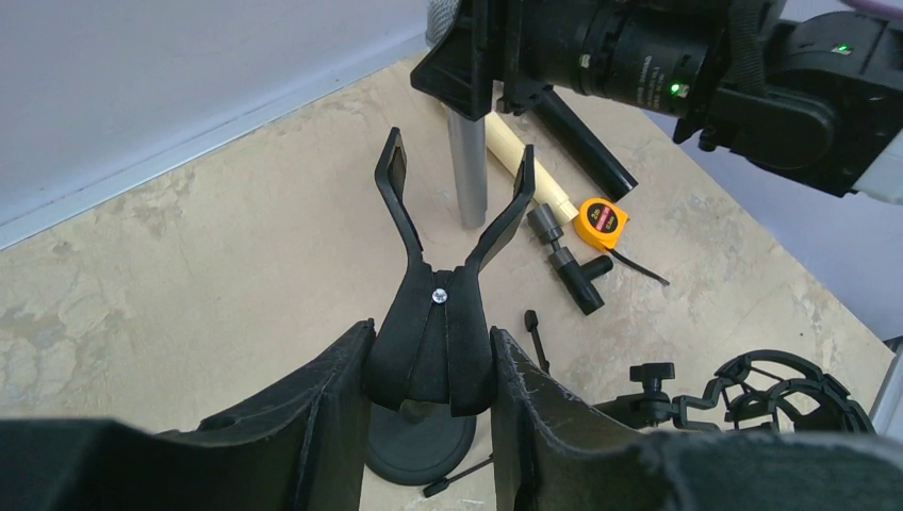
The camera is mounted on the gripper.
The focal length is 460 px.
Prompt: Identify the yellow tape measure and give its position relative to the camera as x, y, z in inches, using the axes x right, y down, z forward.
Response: (6.4, -1.7, 20.8)

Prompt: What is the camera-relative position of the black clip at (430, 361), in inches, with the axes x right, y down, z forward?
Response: (-0.3, 1.1, 4.8)

